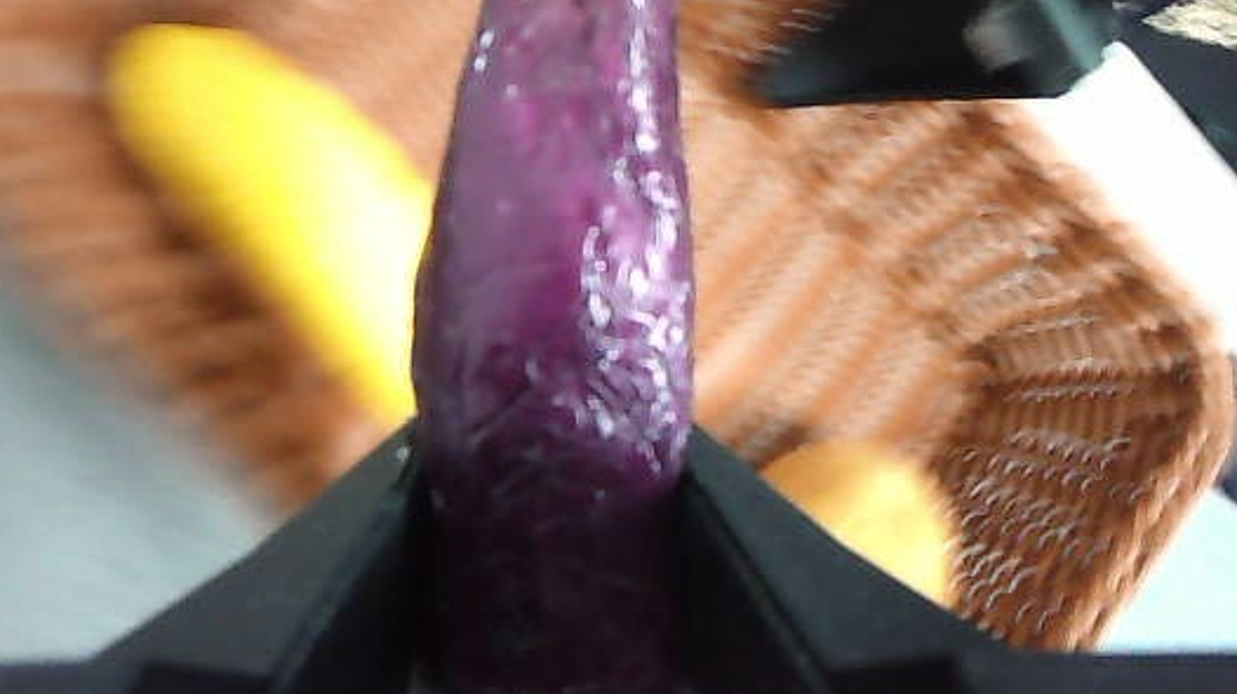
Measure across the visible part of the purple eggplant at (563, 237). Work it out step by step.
True size ≈ 2.4 cm
Endpoints: (429, 241), (690, 234)
Size in pixels = √((690 − 429)² + (241 − 234)²) = 261 px
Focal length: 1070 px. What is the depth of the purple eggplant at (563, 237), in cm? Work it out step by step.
Distance = focal length × true size / size in pixels = 1070 × 2.4 / 261 = 9.8 cm
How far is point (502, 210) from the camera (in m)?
0.10
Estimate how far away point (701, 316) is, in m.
0.34
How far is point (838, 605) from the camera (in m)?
0.07
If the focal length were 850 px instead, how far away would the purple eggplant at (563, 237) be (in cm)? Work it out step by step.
Distance = focal length × true size / size in pixels = 850 × 2.4 / 261 = 7.8 cm
